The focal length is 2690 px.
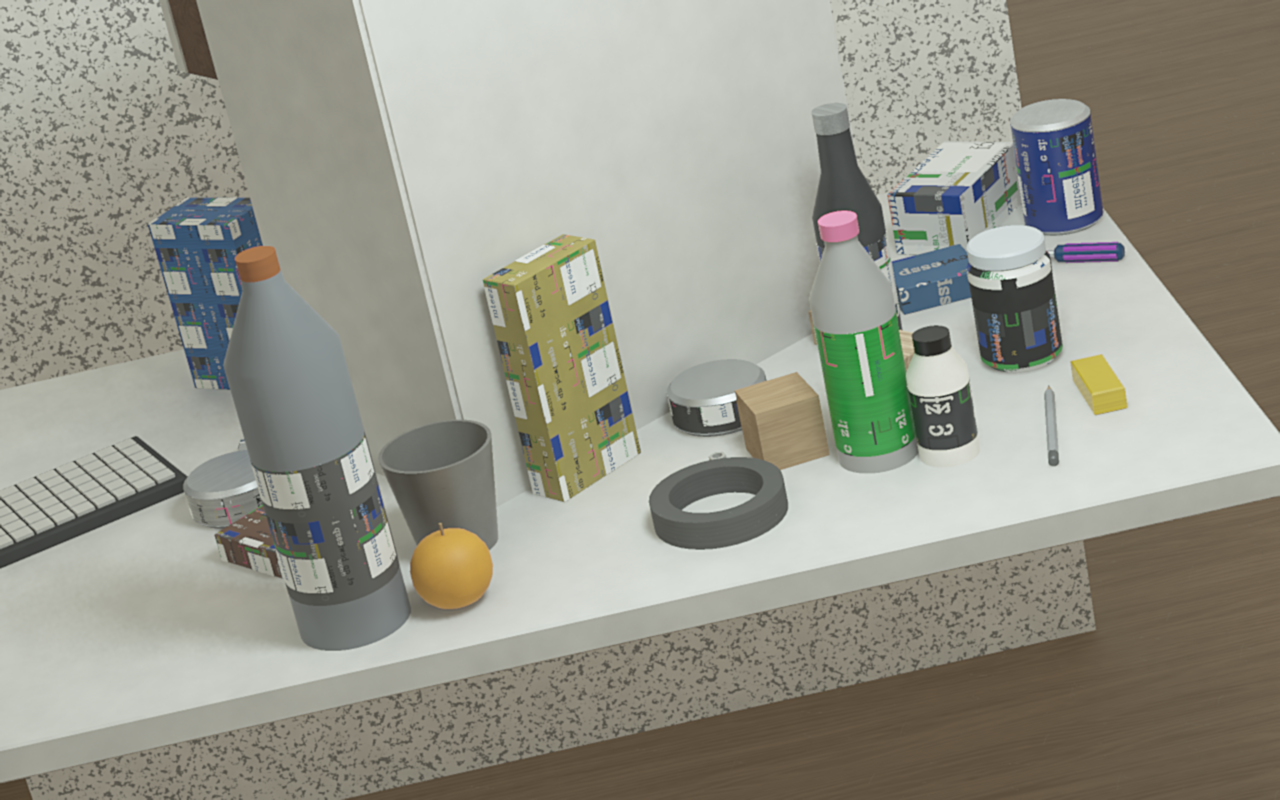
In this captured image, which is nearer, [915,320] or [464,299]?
[464,299]

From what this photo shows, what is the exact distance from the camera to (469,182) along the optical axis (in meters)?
2.129

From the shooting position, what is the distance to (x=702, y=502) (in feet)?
7.057

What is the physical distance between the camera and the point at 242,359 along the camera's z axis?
77.06 inches

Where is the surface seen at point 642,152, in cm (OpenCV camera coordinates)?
(0.2, -20.6, 223.8)

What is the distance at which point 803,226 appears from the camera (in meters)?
2.374

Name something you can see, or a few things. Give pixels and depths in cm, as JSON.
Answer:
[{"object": "block", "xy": [1099, 384], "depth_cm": 215.8}]

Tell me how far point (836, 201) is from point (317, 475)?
1.748 feet

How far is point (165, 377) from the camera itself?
8.578 feet

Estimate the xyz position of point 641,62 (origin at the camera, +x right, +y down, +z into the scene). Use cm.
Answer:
(0.1, -27.8, 221.7)

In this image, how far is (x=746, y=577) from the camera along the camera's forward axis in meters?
2.025

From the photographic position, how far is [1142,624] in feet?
10.401

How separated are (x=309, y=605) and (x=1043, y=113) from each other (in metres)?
0.875

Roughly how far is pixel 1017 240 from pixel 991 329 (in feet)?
0.253

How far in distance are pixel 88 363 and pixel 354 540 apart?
99.1cm

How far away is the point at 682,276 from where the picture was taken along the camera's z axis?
90.34 inches

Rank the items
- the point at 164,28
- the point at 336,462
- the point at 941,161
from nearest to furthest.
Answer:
the point at 336,462, the point at 941,161, the point at 164,28

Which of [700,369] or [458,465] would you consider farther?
[700,369]
